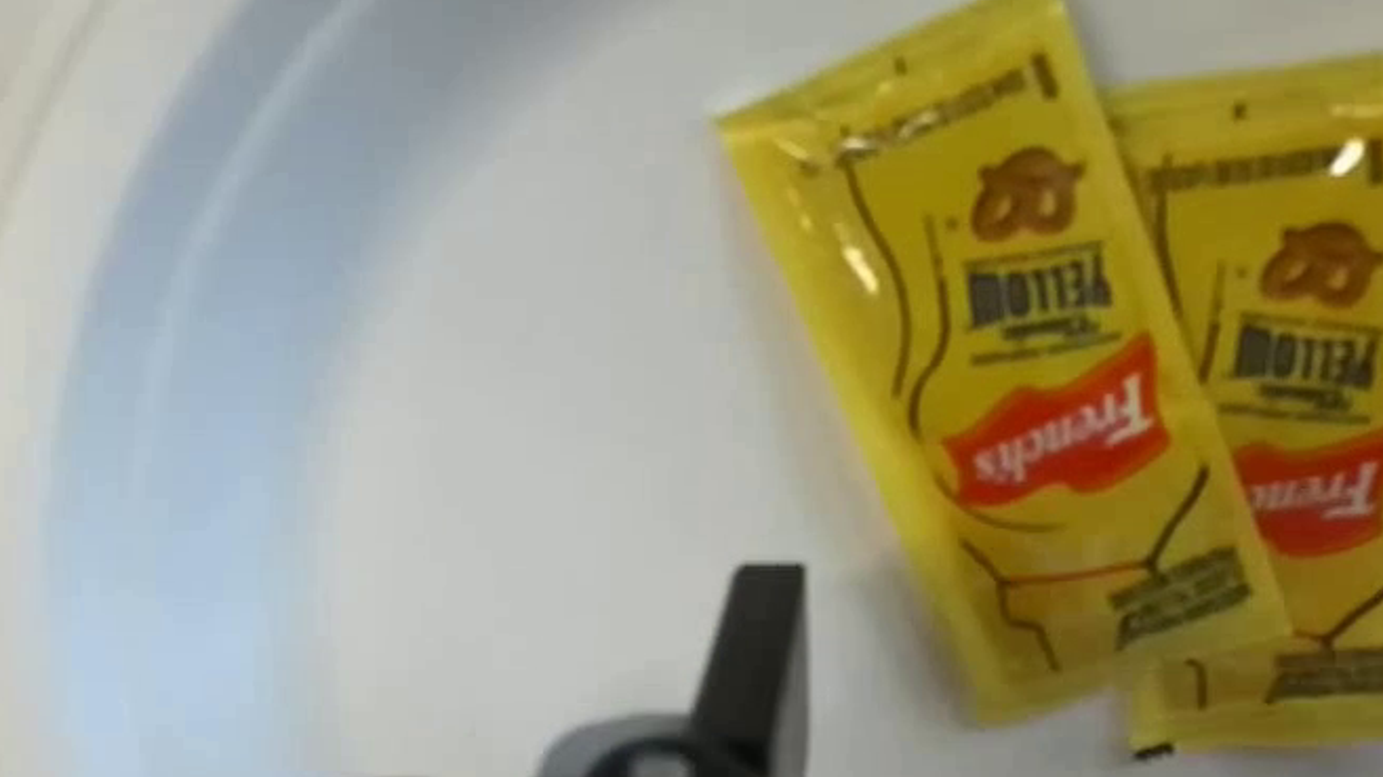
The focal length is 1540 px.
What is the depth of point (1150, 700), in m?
0.181
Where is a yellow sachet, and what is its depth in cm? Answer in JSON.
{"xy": [927, 163], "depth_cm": 15.7}
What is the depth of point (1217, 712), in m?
0.181
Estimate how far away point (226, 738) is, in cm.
17.3
